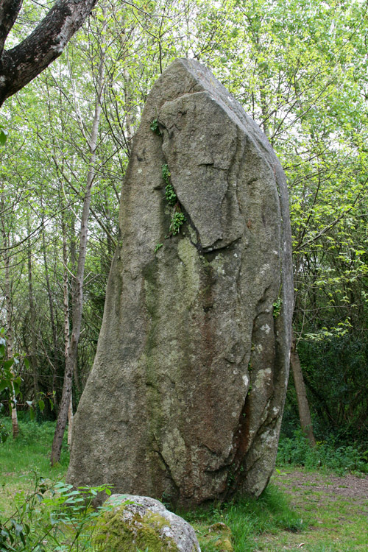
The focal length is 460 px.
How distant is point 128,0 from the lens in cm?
967

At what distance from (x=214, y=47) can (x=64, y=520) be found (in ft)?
34.6

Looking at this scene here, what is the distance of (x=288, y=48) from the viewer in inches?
465

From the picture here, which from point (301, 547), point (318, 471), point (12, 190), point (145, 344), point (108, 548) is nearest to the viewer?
point (108, 548)

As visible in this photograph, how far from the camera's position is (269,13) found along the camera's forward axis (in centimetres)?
1330

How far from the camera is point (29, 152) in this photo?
11.7 meters

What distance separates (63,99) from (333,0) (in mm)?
8852

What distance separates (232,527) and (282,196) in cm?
404

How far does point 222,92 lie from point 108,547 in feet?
19.5

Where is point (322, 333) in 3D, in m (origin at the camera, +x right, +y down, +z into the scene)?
(3.51, 1.45, 11.75)

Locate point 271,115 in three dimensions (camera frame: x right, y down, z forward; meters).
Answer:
(2.21, -4.06, 11.73)

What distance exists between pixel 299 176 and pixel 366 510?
791 centimetres

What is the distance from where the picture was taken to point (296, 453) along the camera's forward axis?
36.8 ft

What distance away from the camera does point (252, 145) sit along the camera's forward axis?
19.2 feet

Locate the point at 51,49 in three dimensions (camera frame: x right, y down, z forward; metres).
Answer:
(-0.95, -1.62, 3.30)

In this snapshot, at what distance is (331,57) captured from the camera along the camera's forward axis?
12570 mm

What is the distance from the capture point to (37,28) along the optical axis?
337 centimetres

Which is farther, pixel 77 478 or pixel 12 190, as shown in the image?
pixel 12 190

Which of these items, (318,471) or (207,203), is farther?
(318,471)

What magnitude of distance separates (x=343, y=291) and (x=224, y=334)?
8.21m

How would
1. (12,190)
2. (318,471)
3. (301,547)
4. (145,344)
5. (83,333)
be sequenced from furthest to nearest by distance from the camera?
(83,333) → (12,190) → (318,471) → (145,344) → (301,547)

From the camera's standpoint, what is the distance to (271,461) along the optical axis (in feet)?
17.8
